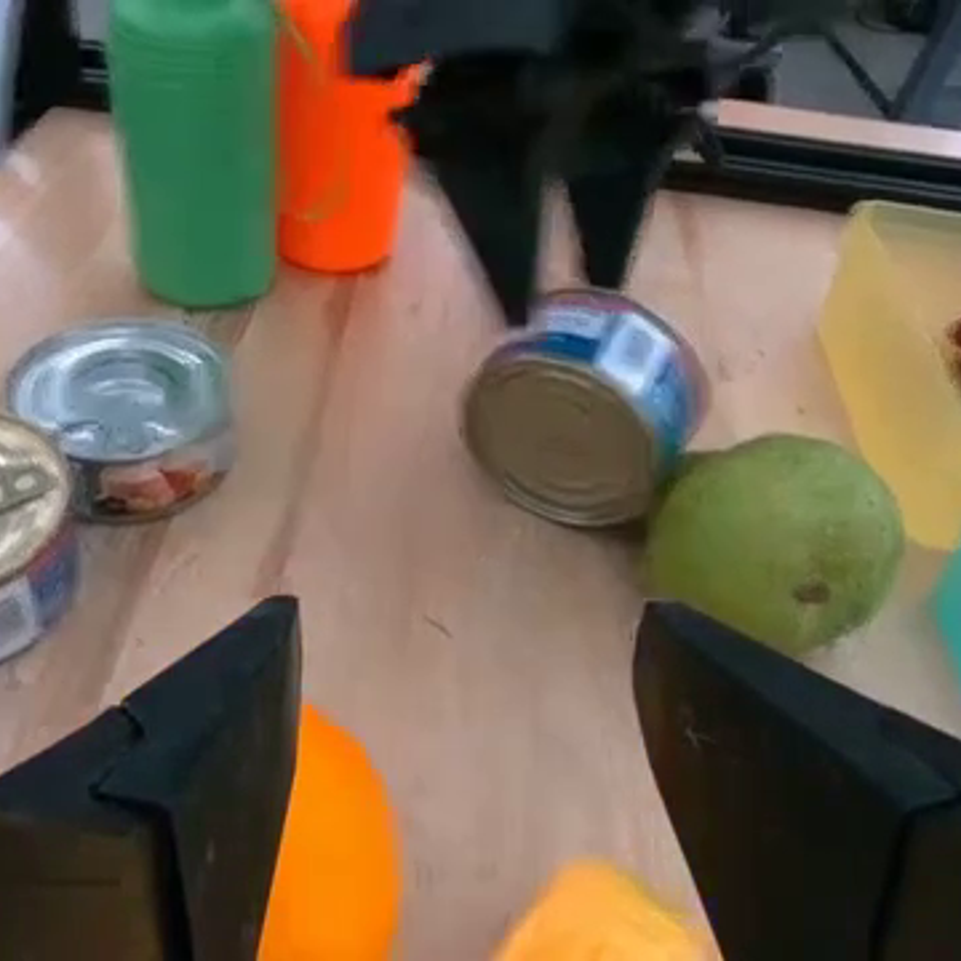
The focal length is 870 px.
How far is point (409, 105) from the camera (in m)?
0.260
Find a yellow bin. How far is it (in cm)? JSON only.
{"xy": [924, 254], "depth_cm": 43.3}
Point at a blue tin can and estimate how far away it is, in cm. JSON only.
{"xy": [585, 399], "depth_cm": 29.8}
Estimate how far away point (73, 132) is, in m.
0.557
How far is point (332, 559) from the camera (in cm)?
32.4
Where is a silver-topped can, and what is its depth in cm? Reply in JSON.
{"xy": [118, 385], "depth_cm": 33.0}
